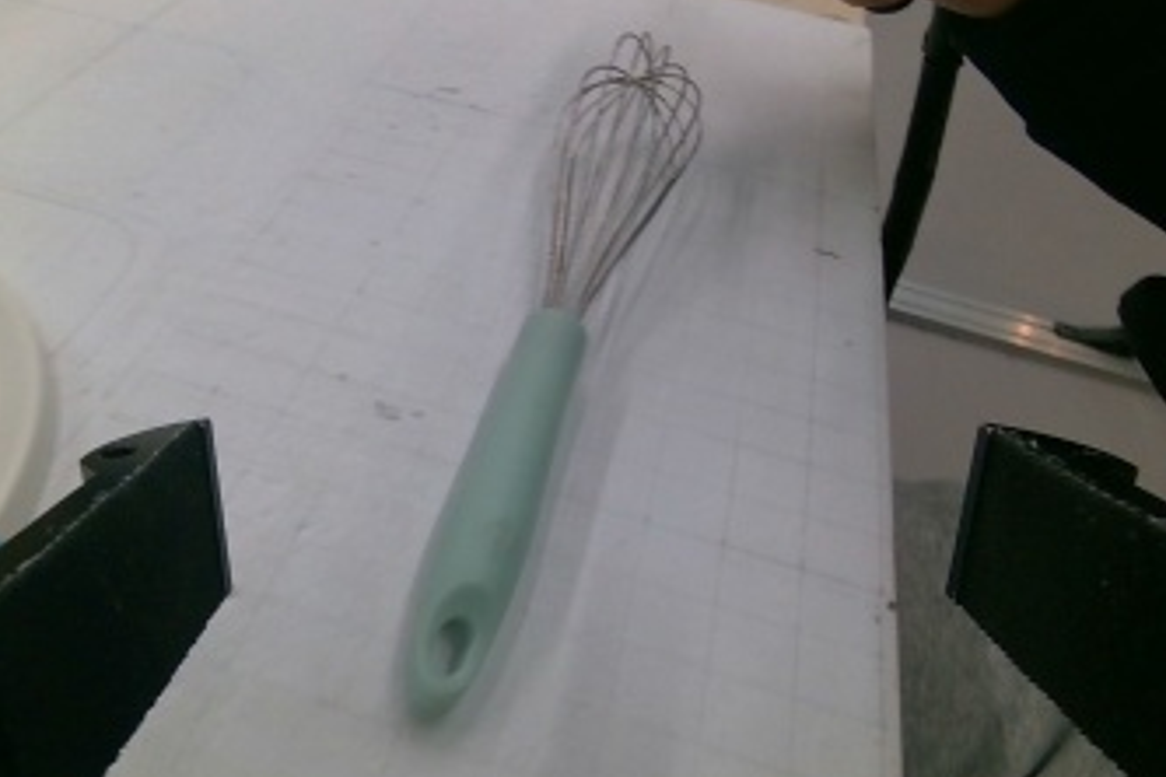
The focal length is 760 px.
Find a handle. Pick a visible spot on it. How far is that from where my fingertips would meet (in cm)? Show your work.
Where the fingertips would meet: at (576, 460), depth ≈ 11.4 cm
Handle: at (488, 516), depth ≈ 19.9 cm
Forward = object depth − fingertip depth = 19.9 − 11.4 = 8.5 cm
Right of the fingertips ≈ -1.6 cm
Down from the fingertips ≈ 2.0 cm
Total distance = √(forward² + right² + down²) = √(8.5² + (-1.6)² + 2.0²) = 8.9 cm
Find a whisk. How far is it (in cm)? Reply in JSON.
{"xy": [632, 113], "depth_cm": 37.6}
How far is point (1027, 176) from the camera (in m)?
1.228
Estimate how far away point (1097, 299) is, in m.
1.285
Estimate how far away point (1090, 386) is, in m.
1.174
